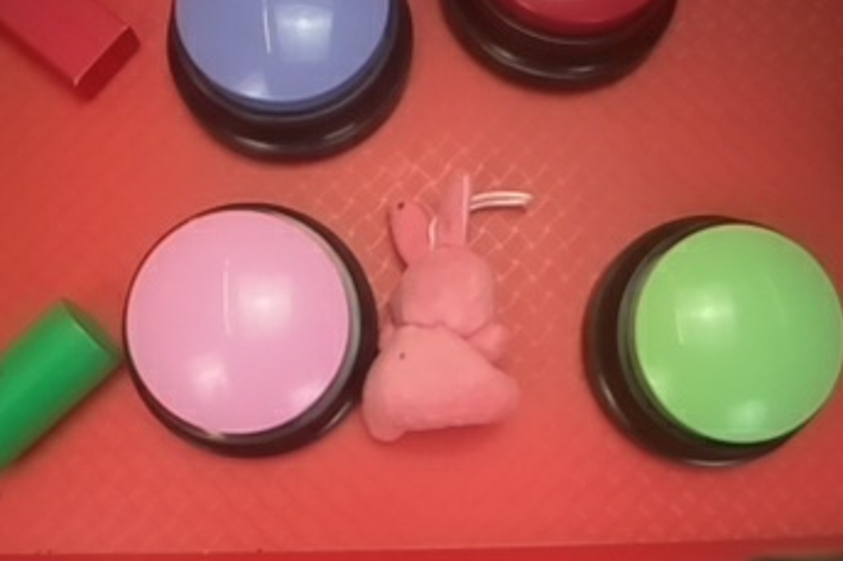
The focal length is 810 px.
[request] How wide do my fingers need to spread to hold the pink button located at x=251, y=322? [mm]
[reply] Close to 73 mm.
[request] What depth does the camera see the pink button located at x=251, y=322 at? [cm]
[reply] Somewhere near 24.8 cm.
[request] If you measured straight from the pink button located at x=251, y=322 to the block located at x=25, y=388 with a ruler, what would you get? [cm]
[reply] ~7.8 cm
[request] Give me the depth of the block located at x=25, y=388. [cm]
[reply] I'd say 25.6 cm.
